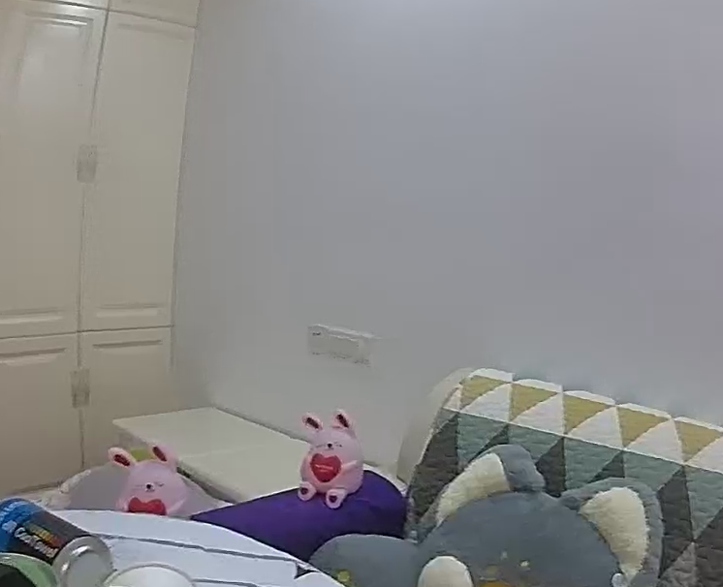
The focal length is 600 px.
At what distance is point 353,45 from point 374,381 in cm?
96.3

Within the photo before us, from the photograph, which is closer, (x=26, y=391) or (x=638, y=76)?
(x=638, y=76)

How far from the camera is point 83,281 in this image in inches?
79.84

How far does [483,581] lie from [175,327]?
1769mm

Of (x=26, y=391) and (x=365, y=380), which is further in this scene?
(x=26, y=391)

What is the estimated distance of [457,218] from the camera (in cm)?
137.1

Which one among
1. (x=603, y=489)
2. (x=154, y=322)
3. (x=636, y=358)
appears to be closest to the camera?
(x=603, y=489)

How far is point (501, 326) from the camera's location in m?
1.274

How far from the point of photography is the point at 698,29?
3.206 ft

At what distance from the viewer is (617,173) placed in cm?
110.1

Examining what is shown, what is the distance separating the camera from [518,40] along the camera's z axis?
1271 mm

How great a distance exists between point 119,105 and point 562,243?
170.7cm

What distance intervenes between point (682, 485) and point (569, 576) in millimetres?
245

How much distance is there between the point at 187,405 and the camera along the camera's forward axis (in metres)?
2.165

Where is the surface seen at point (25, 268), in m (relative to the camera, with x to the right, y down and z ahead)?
(-1.158, -0.145, 1.869)

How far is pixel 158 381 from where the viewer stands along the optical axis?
225.4cm

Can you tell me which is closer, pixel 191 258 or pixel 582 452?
pixel 582 452

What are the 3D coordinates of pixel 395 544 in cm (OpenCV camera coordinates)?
(5.8, 40.4, 90.7)

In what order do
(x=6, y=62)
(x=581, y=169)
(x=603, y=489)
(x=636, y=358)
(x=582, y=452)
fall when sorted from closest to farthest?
(x=603, y=489) → (x=582, y=452) → (x=636, y=358) → (x=581, y=169) → (x=6, y=62)

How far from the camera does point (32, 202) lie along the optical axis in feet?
6.136

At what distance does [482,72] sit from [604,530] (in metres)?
1.041

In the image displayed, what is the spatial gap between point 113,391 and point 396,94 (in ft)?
4.842

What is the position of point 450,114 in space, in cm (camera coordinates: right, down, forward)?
(21.0, -44.1, 140.1)
